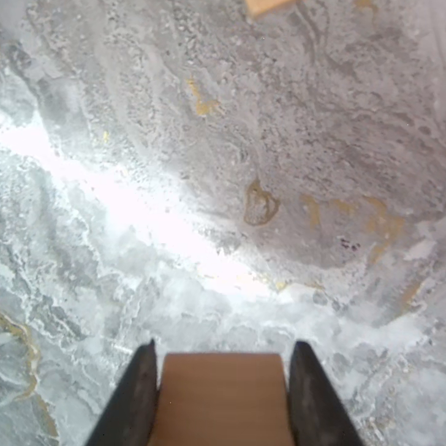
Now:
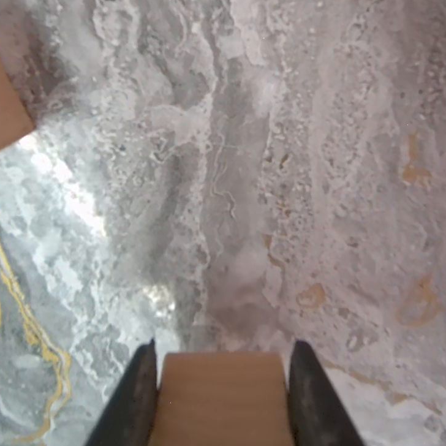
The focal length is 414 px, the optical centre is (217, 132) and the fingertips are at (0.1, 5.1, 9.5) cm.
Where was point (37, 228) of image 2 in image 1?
out of view
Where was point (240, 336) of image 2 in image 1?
[135, 275]
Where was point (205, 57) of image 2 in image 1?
[21, 87]
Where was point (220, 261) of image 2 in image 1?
[96, 224]
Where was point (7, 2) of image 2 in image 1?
out of view
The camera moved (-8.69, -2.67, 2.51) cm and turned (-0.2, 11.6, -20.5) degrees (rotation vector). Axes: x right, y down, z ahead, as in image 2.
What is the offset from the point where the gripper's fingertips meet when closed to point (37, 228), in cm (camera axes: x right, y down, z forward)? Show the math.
In image 1: out of view, so can't triangulate
Depth by eye ≈ 11.6 cm
Right of the camera ≈ -5.1 cm
Down from the camera ≈ 2.5 cm
From the fingertips = (right, down, depth) - fingertips = (-5.1, 2.5, 11.6) - (0.1, 5.1, 9.5) = (-5.2, -2.6, 2.1) cm
Between the fingers? no
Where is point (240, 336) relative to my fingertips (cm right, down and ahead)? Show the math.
In image 1: (135, 275)
Lens distortion: small
With the camera's turn undone = (135, 275) rotated by (0.2, -11.6, 20.5) degrees = (-5, 228)
Disparity in x = -5 - 240 = -245 px
Pixels from centre = -5 - 217 = -222 px
Depth = (focal length × move right - pixels from centre × move ahead) / disparity = (414 × (-8.69) - (-222) × 2.51) / (-245) = (-3597.66 - (-557.22)) / (-245) = -3040.44 / (-245) = 12.4 cm
Right of the camera ≈ 0.7 cm
Down from the camera ≈ 5.7 cm
From the fingertips = (right, down, depth) - fingertips = (0.7, 5.7, 12.4) - (0.1, 5.1, 9.5) = (0.6, 0.6, 2.9) cm
Between the fingers? no
